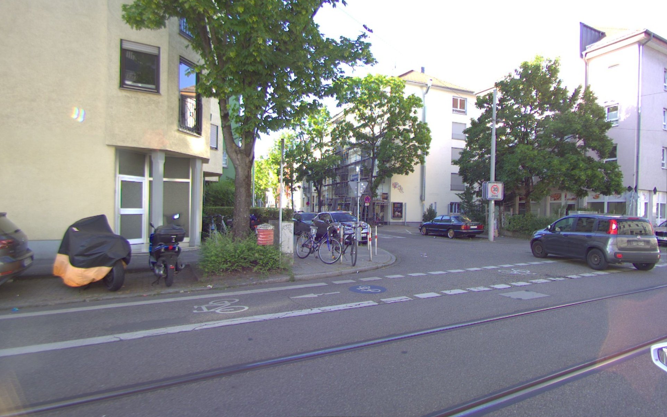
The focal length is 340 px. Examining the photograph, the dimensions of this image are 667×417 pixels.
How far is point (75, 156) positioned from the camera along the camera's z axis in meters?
8.96

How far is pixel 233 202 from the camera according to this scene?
26.8ft

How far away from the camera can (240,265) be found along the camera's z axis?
7.68 meters

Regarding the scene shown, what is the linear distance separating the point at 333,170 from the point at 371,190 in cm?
1158

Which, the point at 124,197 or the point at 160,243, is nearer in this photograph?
the point at 160,243

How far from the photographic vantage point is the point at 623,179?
23213 millimetres

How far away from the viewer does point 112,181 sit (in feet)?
35.3

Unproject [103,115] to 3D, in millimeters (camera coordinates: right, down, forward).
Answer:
(-6046, -2336, 9061)

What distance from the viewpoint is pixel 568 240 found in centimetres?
1033

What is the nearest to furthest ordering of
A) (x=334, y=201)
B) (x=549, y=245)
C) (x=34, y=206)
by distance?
1. (x=34, y=206)
2. (x=549, y=245)
3. (x=334, y=201)

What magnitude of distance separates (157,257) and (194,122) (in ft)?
18.7

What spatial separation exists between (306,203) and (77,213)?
46126 millimetres

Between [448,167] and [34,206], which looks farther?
[448,167]

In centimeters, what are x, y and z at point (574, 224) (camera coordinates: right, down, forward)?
(726, 47, 1024)

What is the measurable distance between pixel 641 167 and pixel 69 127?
104ft

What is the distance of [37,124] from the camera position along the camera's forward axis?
8.57m

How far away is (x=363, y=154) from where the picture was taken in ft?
114

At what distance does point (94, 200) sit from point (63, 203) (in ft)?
2.14

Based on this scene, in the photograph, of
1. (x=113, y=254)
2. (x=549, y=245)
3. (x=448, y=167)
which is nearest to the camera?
(x=113, y=254)

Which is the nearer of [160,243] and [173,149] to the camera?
[160,243]

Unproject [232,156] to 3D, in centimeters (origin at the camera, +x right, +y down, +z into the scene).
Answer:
(-233, -116, 793)

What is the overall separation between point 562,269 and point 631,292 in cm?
248

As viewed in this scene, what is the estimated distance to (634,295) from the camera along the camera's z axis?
6.28 meters
